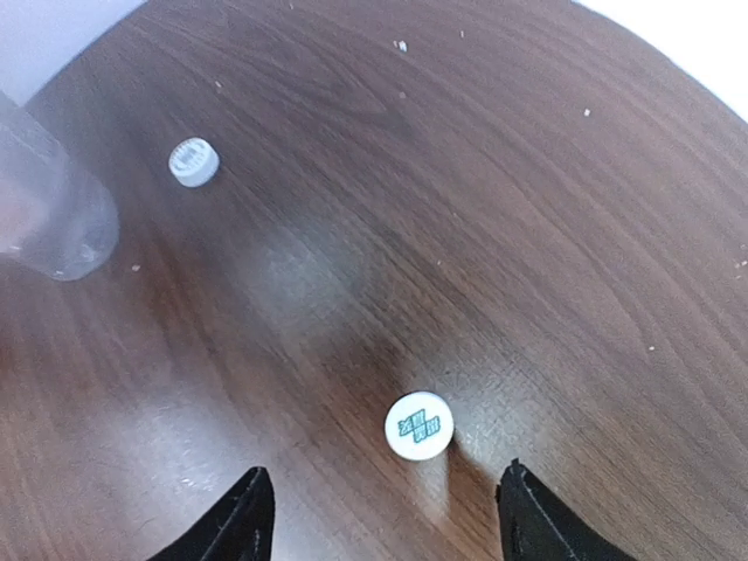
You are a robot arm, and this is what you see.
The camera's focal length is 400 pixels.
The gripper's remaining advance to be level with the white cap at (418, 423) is 5.9 centimetres.
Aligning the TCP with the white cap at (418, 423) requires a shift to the right.
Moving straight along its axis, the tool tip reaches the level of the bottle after 10.4 centimetres.
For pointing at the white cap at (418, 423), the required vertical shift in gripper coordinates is down.
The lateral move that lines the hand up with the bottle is 17.9 centimetres left.
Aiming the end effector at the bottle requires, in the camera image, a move up.
